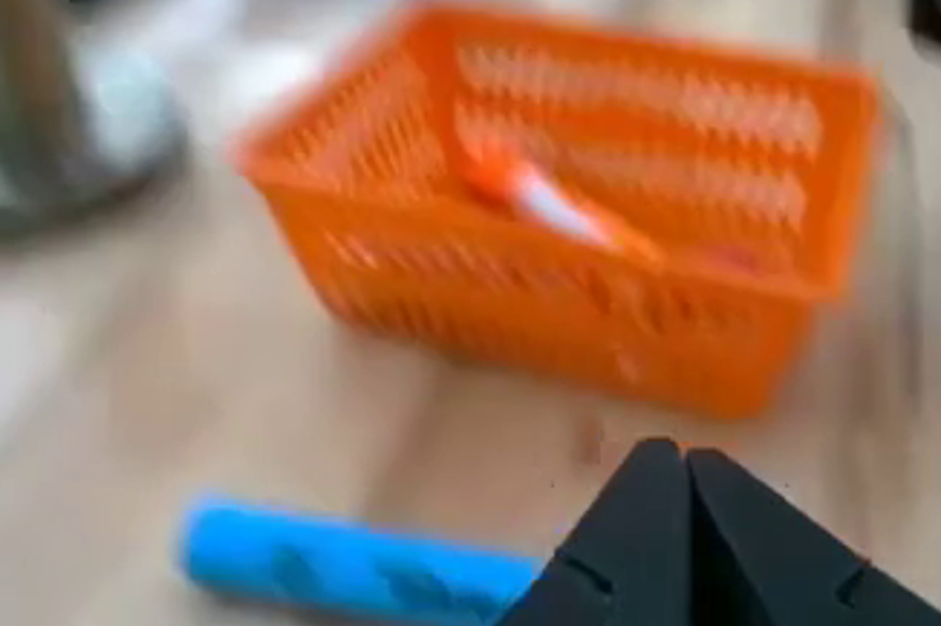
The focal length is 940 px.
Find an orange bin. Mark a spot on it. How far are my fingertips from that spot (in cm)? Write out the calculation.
Where the fingertips would meet: pixel (695, 486), depth ≈ 11.0 cm
Orange bin: pixel (705, 137), depth ≈ 29.2 cm
Forward = object depth - fingertip depth = 29.2 - 11.0 = 18.2 cm
Right of the fingertips ≈ 2.0 cm
Down from the fingertips ≈ -7.7 cm
Total distance = √(forward² + right² + down²) = √(18.2² + 2.0² + (-7.7)²) = 19.9 cm
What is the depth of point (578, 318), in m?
0.225
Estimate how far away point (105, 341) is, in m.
0.255
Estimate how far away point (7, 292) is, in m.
0.268
